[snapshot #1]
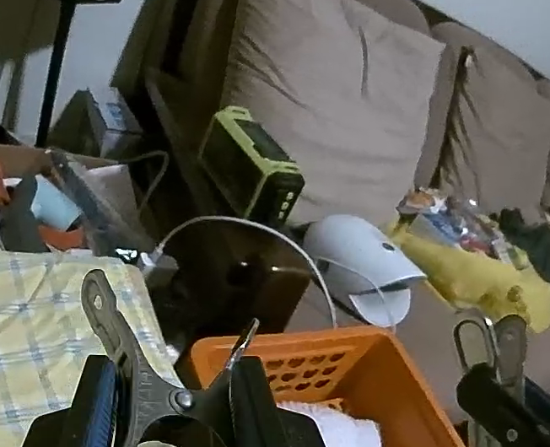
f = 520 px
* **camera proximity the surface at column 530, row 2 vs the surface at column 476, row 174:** The surface at column 476, row 174
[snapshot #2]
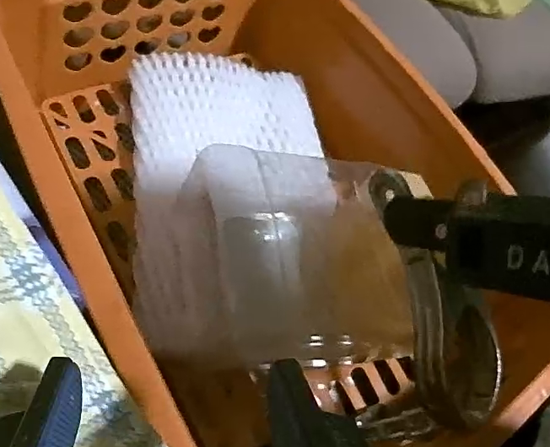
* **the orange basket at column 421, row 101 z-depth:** 31 cm
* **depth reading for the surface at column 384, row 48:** 32 cm
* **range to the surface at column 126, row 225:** 28 cm
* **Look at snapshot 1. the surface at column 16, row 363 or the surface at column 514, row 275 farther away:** The surface at column 514, row 275
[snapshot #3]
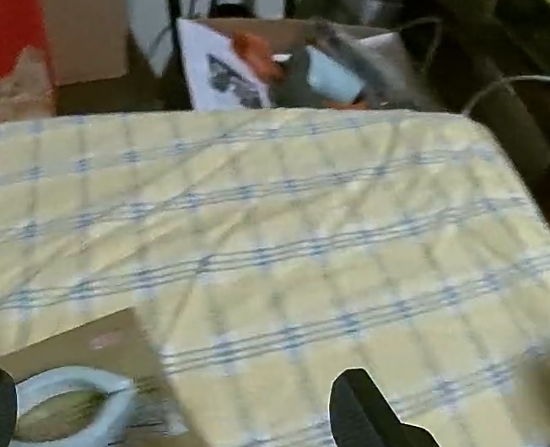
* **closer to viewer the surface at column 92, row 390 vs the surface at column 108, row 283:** The surface at column 92, row 390
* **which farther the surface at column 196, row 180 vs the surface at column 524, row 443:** The surface at column 196, row 180
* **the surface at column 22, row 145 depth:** 30 cm
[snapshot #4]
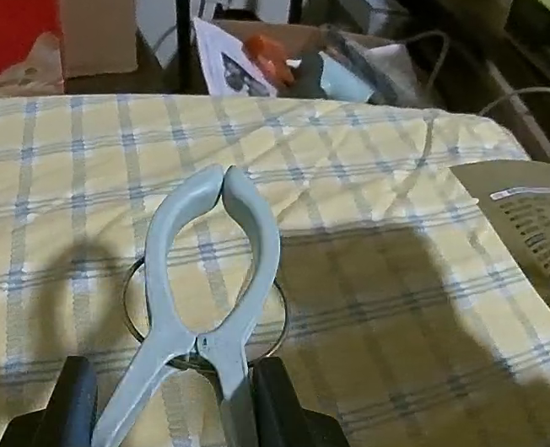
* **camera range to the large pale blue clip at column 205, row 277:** 23 cm
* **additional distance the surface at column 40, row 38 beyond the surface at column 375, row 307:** 29 cm
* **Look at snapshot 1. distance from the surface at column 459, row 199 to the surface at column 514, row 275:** 25 cm
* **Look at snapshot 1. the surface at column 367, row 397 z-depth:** 55 cm
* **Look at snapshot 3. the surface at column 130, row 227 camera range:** 26 cm
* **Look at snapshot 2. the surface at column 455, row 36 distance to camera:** 80 cm
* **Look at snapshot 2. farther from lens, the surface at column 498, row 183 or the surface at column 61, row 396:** The surface at column 498, row 183
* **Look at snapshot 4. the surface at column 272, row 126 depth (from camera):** 32 cm
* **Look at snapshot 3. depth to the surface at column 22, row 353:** 20 cm
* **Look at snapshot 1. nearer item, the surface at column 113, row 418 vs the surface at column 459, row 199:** The surface at column 113, row 418
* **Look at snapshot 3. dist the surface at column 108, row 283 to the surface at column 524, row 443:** 21 cm
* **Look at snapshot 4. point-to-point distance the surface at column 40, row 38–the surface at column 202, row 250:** 43 cm
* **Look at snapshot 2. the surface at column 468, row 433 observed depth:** 20 cm
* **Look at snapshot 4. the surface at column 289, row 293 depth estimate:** 23 cm
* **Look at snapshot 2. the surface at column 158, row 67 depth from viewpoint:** 32 cm
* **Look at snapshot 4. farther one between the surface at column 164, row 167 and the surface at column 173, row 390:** The surface at column 164, row 167
